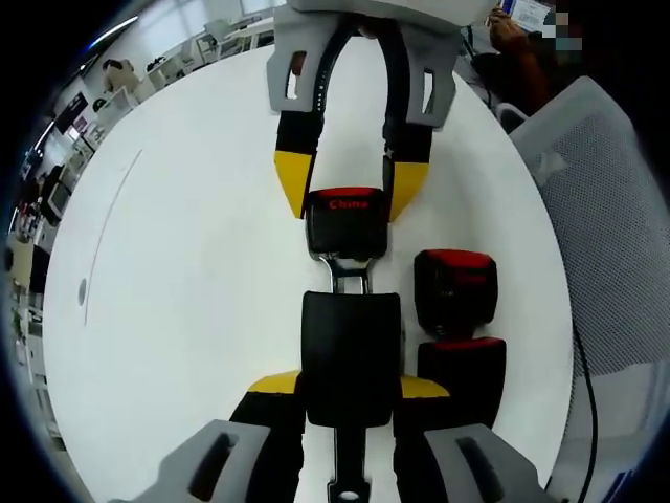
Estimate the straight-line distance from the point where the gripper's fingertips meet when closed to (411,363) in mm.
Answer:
43

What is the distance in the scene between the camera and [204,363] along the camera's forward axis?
0.128 meters

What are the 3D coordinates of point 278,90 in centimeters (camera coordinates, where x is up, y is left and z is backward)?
(9.4, 3.5, -8.7)

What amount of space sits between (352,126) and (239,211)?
0.448 feet

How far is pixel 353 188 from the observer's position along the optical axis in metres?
0.141

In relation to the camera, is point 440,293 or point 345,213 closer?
point 440,293

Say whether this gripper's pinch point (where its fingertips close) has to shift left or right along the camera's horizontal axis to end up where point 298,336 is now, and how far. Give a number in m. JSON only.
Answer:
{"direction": "left", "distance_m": 0.033}

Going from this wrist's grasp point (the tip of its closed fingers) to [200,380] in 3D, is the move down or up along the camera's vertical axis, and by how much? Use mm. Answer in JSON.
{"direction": "down", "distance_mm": 25}

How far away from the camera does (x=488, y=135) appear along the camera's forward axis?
0.651ft

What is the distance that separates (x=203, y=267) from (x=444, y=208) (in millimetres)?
197

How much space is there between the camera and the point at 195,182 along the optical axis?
173mm

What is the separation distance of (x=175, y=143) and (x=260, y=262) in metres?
0.239

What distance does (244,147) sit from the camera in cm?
18.5

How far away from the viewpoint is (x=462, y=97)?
225 millimetres

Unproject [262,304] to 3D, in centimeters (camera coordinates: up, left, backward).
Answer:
(-2.5, 5.6, -14.1)

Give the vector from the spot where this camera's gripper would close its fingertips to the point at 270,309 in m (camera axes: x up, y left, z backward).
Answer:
(0.031, 0.053, -0.025)

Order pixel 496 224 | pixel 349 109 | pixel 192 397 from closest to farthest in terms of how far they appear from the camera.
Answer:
pixel 192 397, pixel 496 224, pixel 349 109

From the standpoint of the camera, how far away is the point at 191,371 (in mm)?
125

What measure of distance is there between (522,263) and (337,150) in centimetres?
19.4

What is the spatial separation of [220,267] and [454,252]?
0.163m

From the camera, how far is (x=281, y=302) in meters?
0.142

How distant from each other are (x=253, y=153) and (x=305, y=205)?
3.92 inches

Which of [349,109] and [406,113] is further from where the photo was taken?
[349,109]

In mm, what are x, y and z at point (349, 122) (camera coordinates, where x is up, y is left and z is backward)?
(149, -4, -193)

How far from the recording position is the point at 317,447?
0.371ft

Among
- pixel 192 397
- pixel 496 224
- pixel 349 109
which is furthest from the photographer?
pixel 349 109

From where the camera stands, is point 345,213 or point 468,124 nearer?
point 345,213
